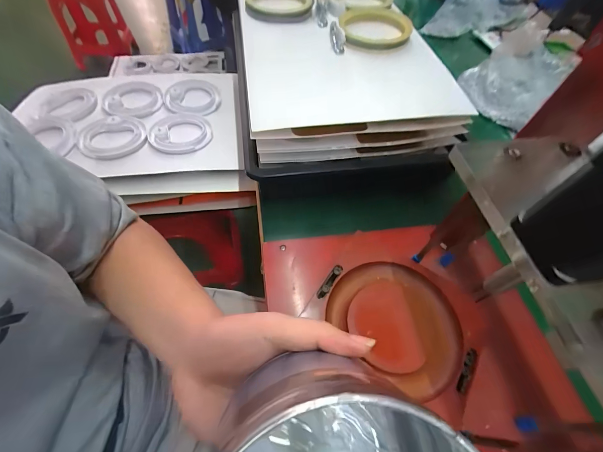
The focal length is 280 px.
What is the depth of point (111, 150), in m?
0.581
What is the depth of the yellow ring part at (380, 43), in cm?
48.4
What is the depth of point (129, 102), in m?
0.660
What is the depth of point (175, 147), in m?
0.605
